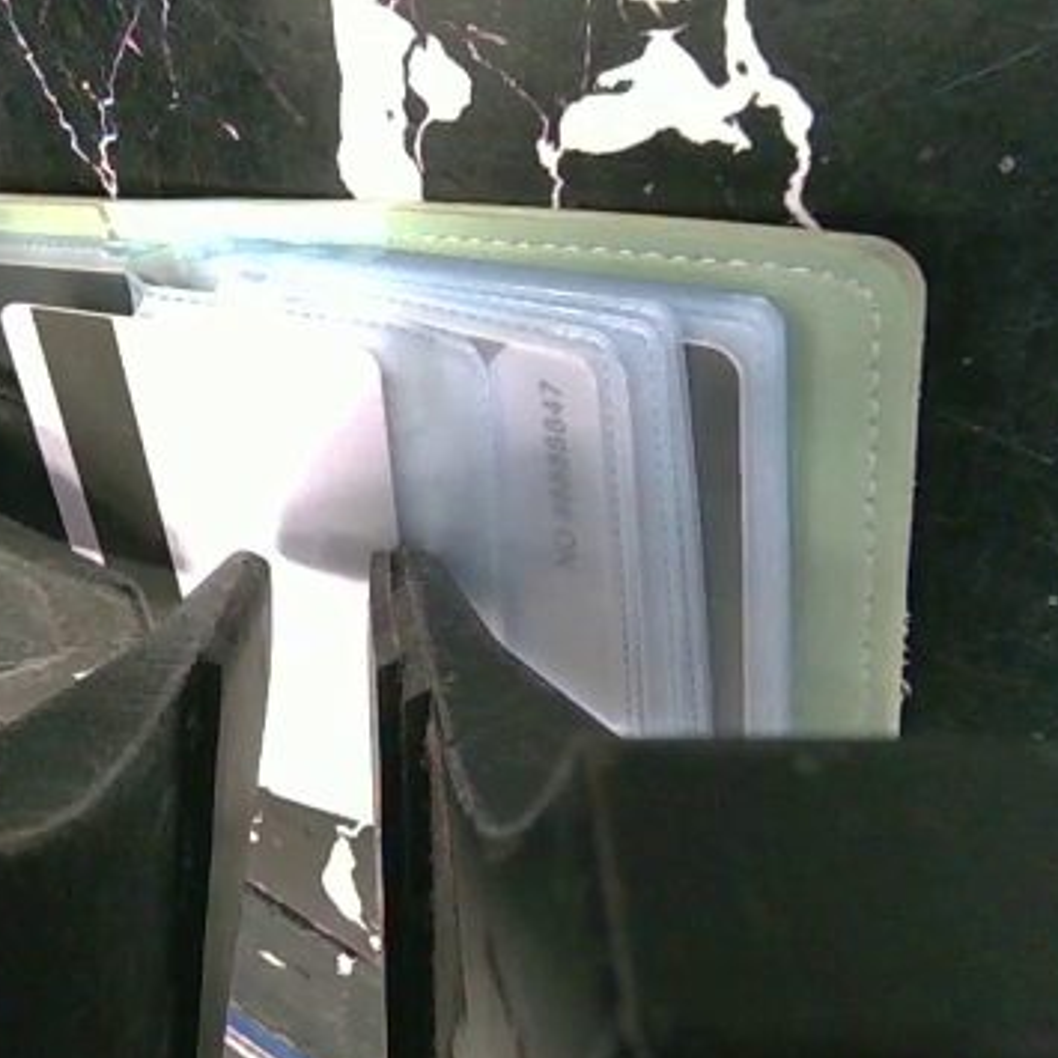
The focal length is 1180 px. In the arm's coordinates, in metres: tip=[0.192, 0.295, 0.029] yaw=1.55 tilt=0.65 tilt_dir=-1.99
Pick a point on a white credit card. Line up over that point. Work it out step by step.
White credit card: at (198, 442)
Spot straight below the gripper: (339, 551)
Error right in the image: about -0.020 m
Error up in the image: about 0.011 m
Image right, in the arm's axes = (cos(yaw), sin(yaw)) = (cos(1.55), sin(1.55)) = (0.021, 1.000)
Image up, in the arm's axes = (-sin(yaw), cos(yaw)) = (-1.000, 0.021)
Move = error right * image right + error up * image up = -0.020 * (0.021, 1.000) + 0.011 * (-1.000, 0.021) = (-0.011, -0.020) m
Goal = tip + move = (0.192, 0.295) + (-0.011, -0.020) = (0.181, 0.275) m
Length of the move = sqrt((-0.011)^2 + (-0.020)^2) = 0.023 m
Lined up already (within 0.02 m)? 0.023 >= 0.02, so no
